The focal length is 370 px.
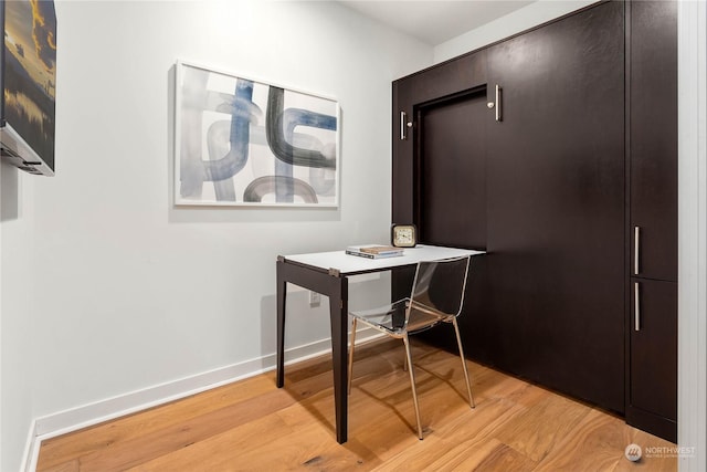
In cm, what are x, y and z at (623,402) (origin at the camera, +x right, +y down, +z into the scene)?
(126, 78, 171)

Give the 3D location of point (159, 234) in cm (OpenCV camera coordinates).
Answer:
(-99, -1, 187)

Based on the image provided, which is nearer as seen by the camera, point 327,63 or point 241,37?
point 241,37

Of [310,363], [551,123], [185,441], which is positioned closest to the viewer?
[185,441]

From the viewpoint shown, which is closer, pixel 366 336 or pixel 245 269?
pixel 245 269

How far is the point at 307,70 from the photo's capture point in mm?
2379

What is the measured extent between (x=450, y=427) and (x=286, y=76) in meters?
2.14

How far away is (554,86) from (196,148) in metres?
1.91

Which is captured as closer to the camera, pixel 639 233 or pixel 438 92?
pixel 639 233

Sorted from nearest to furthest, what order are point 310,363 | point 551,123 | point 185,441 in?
point 185,441 → point 551,123 → point 310,363

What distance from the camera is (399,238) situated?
243cm

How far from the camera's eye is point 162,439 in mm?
1594

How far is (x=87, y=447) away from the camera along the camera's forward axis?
1.54m

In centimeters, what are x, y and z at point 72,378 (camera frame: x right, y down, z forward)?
(-127, 64, 166)

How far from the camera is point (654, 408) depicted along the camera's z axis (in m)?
1.59

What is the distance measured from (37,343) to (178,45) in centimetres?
153

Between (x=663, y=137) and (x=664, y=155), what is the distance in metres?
0.07

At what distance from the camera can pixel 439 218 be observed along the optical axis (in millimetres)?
2641

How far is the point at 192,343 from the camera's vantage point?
1997mm

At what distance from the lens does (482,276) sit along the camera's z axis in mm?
2285

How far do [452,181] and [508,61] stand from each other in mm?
786

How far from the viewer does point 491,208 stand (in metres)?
2.23

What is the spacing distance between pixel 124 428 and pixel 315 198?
61.7 inches
